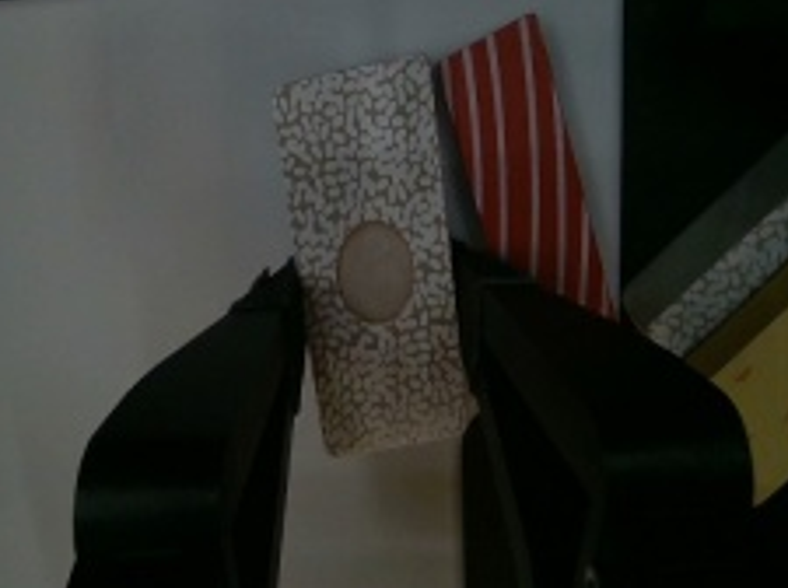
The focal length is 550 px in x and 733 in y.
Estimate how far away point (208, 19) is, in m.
0.152
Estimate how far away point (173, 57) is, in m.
0.156
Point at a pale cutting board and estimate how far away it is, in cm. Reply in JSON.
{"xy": [113, 152], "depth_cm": 16.3}
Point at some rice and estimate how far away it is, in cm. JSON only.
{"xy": [369, 292], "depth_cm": 12.9}
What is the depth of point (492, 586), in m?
0.164
